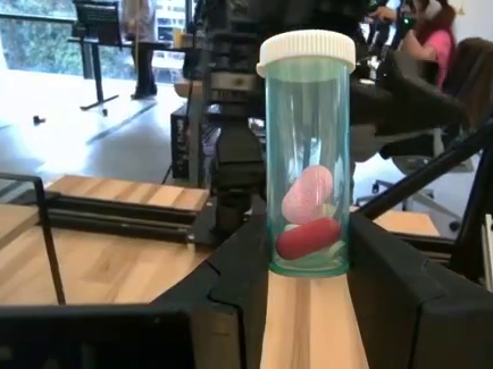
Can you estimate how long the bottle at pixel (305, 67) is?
63 mm
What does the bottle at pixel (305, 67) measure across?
22 mm
